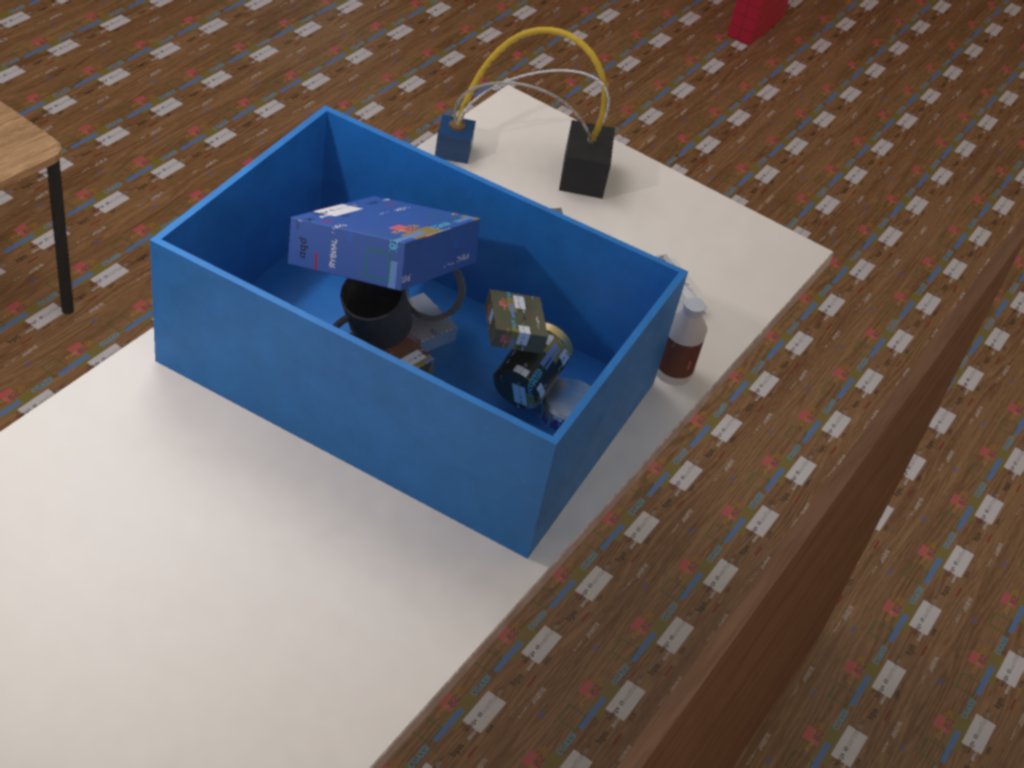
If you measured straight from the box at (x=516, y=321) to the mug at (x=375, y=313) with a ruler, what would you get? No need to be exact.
I'd say 0.2 m.
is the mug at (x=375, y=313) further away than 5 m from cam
No
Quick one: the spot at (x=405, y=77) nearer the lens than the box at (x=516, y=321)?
No
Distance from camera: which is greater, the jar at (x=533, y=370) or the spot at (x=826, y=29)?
The farther one is the spot at (x=826, y=29).
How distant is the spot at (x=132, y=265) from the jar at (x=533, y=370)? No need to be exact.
I'd say 1.8 m.
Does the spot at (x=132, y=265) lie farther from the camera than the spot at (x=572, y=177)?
Yes
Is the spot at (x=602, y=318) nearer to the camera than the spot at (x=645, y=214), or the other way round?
That's the spot at (x=602, y=318).
